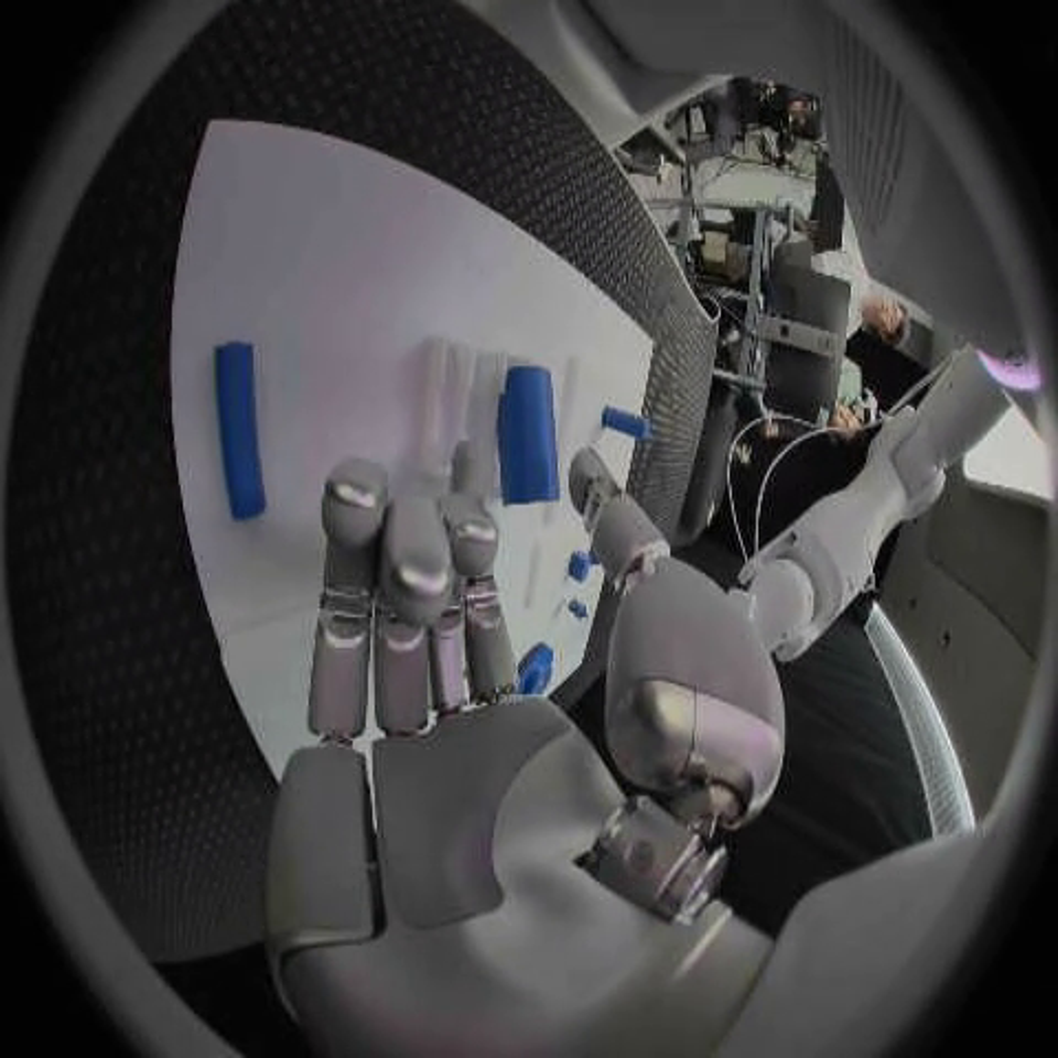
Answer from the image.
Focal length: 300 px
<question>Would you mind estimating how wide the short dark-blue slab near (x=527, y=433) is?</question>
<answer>0.029 metres</answer>
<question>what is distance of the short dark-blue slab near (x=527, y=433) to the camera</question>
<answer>0.150 metres</answer>
